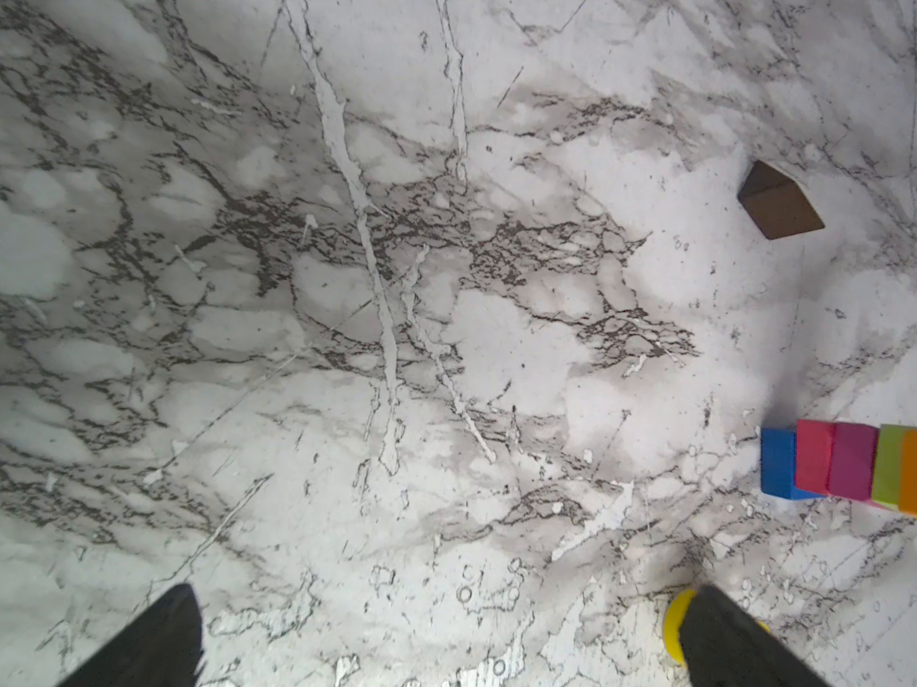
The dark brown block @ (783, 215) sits 24 cm from the camera.
